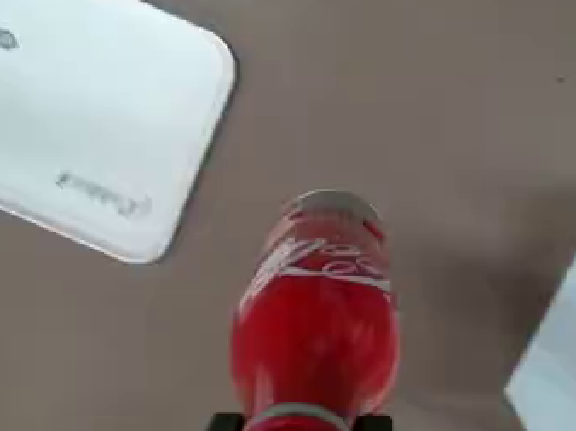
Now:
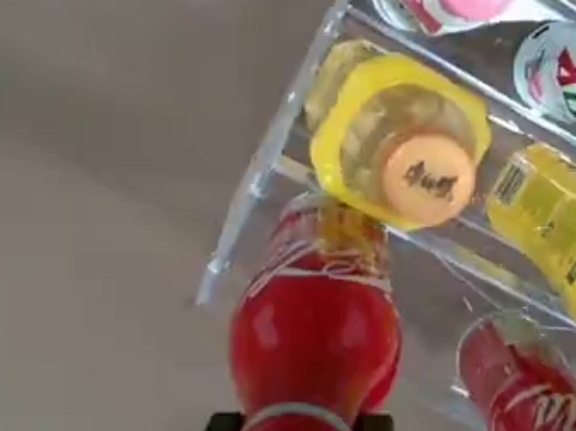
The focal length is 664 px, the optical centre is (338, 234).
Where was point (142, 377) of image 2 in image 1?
out of view
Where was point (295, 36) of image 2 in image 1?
[552, 276]
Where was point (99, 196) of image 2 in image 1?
[395, 408]
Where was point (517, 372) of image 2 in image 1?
out of view
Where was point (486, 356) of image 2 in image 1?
out of view
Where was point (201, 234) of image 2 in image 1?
out of view
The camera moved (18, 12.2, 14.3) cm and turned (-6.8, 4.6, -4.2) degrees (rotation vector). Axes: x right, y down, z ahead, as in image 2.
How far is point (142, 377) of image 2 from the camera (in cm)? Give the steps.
Same point in image 1: out of view, so can't triangulate
Depth by eye: about 56.7 cm
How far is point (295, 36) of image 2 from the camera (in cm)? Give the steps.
Same point in image 1: (552, 276)
Lens distortion: small
Without the rotation = (552, 276) rotated by (6.8, -4.6, 4.2) degrees = (494, 210)
Shift in x = 494 - 295 = 199 px
Pixels from centre = 494 - 338 = 156 px
Depth = (focal length * move right - pixels from centre * move ahead) / shift = (664 * 18 - 156 * 14.3) / 199 = (11952 - 2230.8) / 199 = 9721.2 / 199 = 48.9 cm
